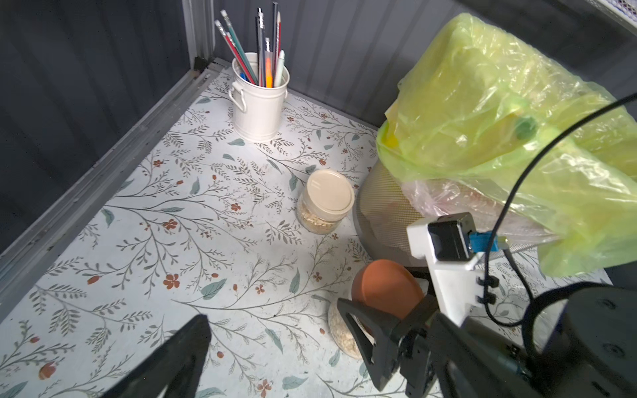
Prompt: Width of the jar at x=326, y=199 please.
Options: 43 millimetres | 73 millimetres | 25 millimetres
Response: 73 millimetres

